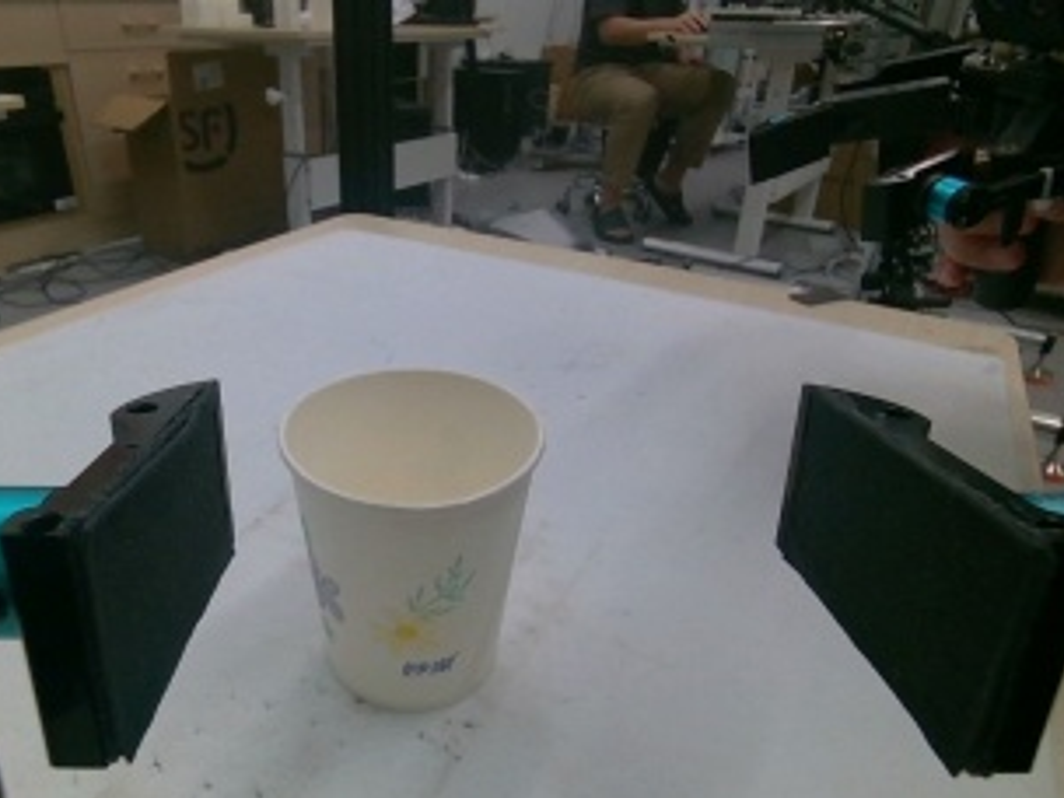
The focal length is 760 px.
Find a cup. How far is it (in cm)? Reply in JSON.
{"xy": [414, 526], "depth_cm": 17.7}
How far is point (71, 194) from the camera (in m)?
2.658
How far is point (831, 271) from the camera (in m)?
2.633
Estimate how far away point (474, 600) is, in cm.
20.1
